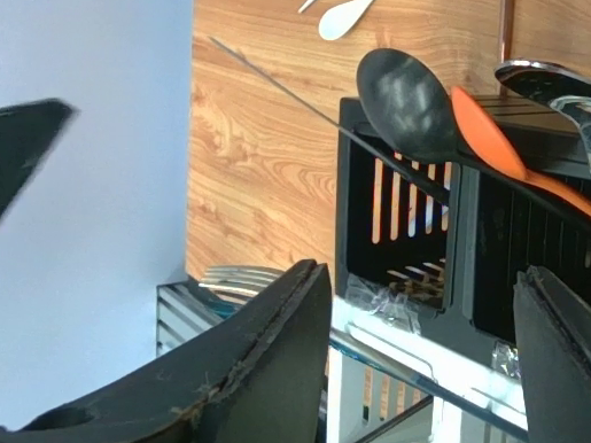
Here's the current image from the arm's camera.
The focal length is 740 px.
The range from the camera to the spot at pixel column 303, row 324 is 0.126m.
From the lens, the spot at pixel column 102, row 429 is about 0.068m away.
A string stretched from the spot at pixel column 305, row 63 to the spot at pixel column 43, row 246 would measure 0.404m.
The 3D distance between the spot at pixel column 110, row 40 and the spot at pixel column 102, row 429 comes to 0.820m.
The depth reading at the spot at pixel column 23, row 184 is 0.380m.
